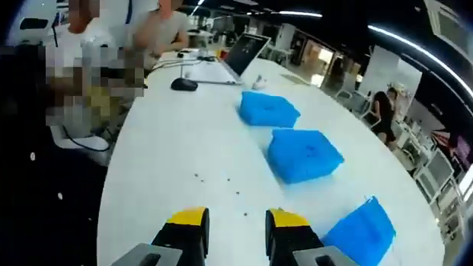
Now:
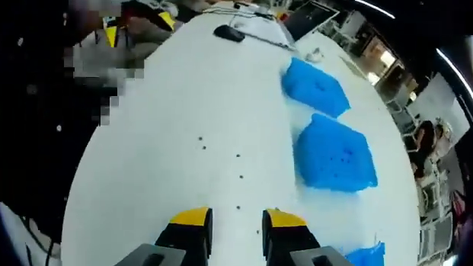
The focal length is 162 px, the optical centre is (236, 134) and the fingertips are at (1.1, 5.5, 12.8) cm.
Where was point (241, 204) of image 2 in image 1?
[246, 211]
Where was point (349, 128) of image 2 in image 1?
[305, 130]
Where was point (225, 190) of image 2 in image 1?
[228, 205]
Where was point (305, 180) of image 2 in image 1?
[285, 179]
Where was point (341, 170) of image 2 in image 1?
[310, 163]
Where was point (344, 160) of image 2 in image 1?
[310, 155]
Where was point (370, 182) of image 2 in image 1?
[338, 161]
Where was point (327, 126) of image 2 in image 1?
[287, 135]
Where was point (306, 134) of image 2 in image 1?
[272, 147]
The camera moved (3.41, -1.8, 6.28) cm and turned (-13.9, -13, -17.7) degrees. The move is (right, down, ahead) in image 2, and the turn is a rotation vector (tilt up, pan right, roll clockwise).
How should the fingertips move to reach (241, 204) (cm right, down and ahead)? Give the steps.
Same point in image 1: (246, 211)
Lens distortion: too large to triangulate
Depth by eye ~ 19.4 cm
Right of the camera ~ 0.6 cm
Down from the camera ~ 8.9 cm
From the fingertips = (right, down, depth) - fingertips = (0.6, 8.9, 19.4) - (1.1, 5.5, 12.8) = (-0.5, 3.4, 6.6) cm
Between the fingers? no
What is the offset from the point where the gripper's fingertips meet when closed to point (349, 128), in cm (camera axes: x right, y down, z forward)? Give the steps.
Same point in image 1: (305, 130)
Lens distortion: too large to triangulate
Depth by eye ~ 27.0 cm
Right of the camera ~ 22.9 cm
Down from the camera ~ -1.2 cm
From the fingertips = (right, down, depth) - fingertips = (22.9, -1.2, 27.0) - (1.1, 5.5, 12.8) = (21.8, -6.7, 14.2) cm
Between the fingers? no
